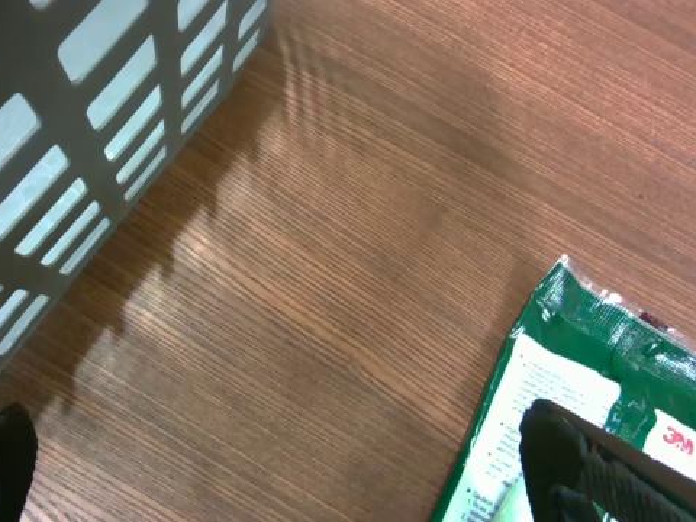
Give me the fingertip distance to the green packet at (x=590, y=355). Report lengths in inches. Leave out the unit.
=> 8.0
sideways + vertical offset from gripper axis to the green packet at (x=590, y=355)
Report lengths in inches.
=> right 6.0; down 2.8
